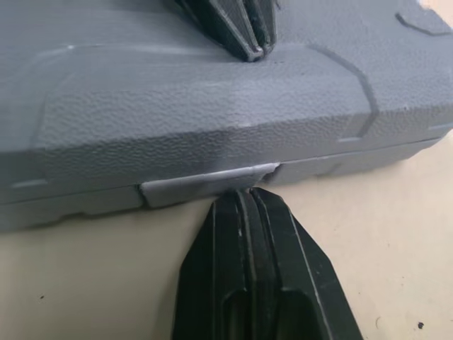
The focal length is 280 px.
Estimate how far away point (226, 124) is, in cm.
6.2
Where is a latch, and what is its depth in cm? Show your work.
Position in the image: (206, 185)
Opposite edges: (143, 196), (263, 177)
Apparent size = √((263 − 143)² + (196 − 177)²) = 121 px
True size ≈ 3.5 cm
Distance from the camera = focal length × true size ÷ apparent size = 280 × 3.5 ÷ 121 = 8.1 cm
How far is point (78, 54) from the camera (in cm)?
6.6
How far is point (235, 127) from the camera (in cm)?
6.3
